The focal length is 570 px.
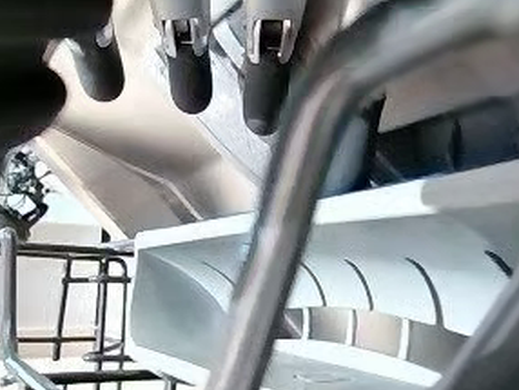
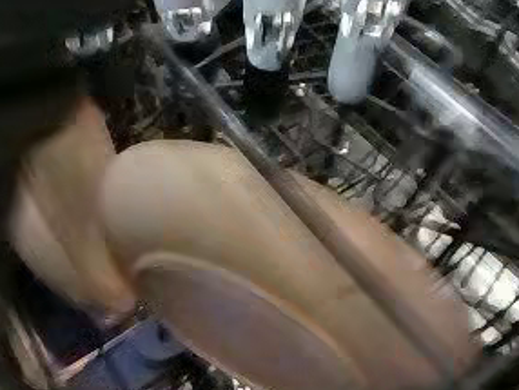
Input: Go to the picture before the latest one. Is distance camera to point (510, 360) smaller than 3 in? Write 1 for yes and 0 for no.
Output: 0
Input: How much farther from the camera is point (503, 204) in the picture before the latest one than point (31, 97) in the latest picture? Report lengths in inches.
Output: 2.0 in
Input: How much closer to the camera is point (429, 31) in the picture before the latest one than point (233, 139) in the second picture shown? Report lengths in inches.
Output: 2.6 in
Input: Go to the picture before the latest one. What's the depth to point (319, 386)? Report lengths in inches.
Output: About 5.6 in
